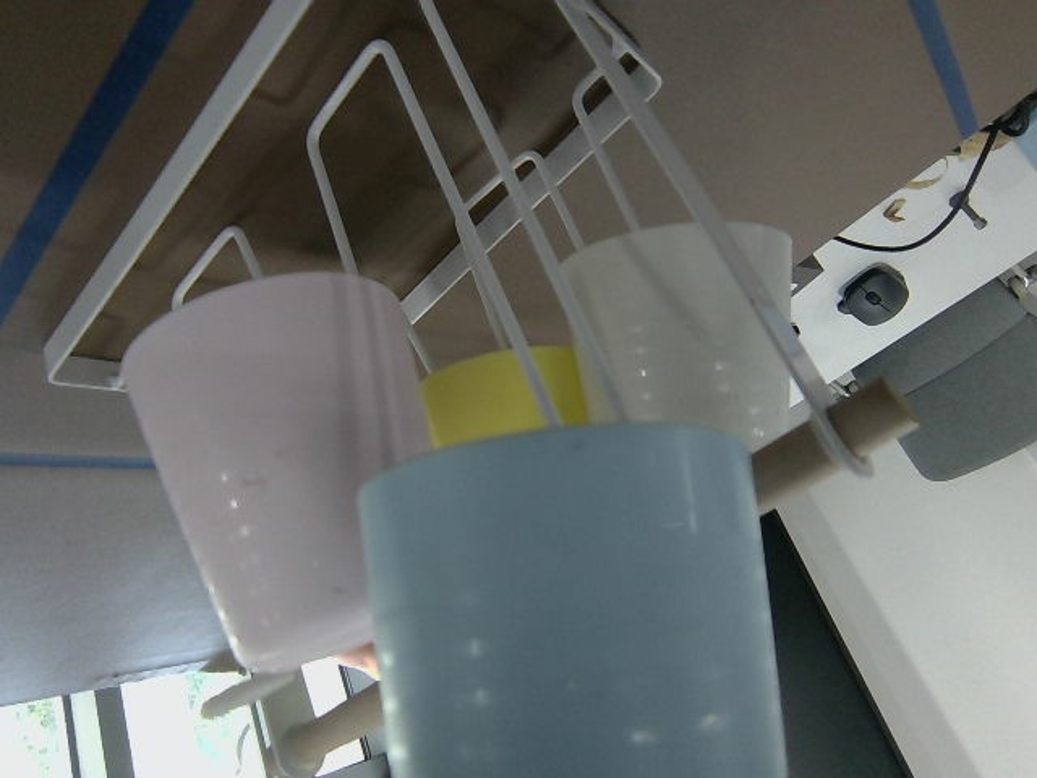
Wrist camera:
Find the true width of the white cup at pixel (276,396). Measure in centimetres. 6.3 centimetres.
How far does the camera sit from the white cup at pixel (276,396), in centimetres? 17.0 centimetres.
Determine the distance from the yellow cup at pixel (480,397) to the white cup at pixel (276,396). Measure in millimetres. 94 millimetres.
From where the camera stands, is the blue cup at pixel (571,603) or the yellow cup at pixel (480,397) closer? The blue cup.
